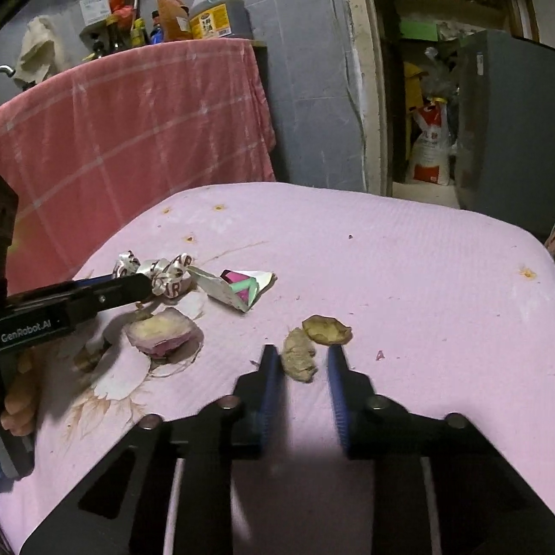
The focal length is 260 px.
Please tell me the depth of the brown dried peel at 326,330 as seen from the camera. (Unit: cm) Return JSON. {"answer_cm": 13.1}
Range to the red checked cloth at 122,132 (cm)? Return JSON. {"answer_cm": 24.6}
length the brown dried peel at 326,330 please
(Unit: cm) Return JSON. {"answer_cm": 2.6}
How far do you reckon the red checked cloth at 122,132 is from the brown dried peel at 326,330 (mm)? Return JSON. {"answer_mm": 355}
